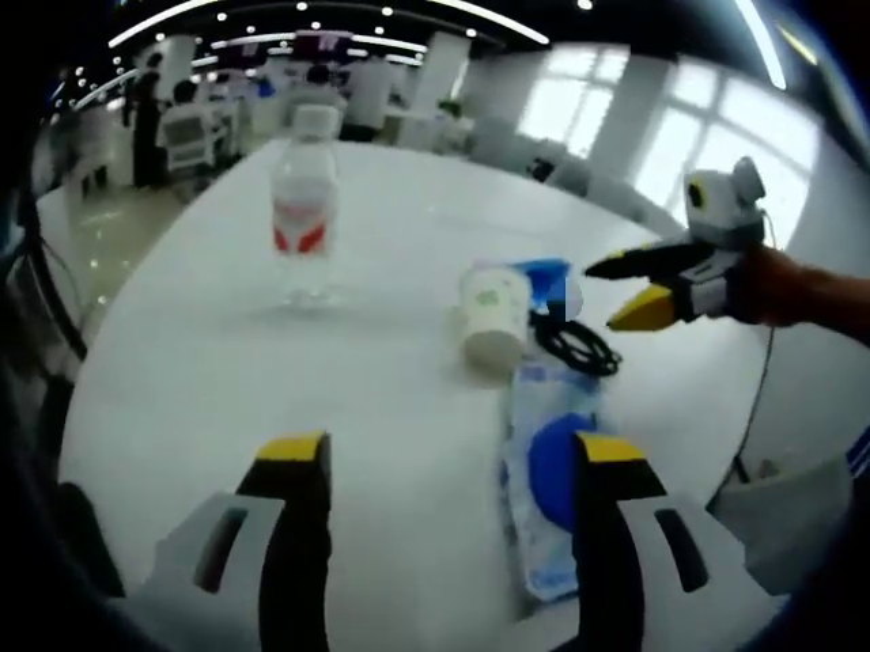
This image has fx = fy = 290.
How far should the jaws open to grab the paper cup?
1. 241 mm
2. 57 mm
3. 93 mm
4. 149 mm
2
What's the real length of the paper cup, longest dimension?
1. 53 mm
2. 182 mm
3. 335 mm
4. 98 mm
4
